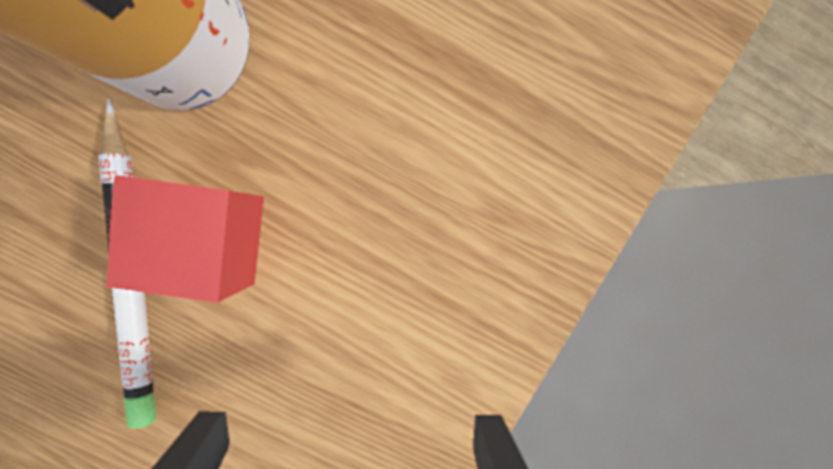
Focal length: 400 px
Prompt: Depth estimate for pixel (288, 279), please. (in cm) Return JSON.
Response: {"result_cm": 16.2}

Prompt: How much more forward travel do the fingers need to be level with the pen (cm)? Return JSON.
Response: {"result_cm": 5.5}

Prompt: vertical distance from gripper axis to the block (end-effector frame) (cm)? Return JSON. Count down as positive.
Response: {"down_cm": -4.0}

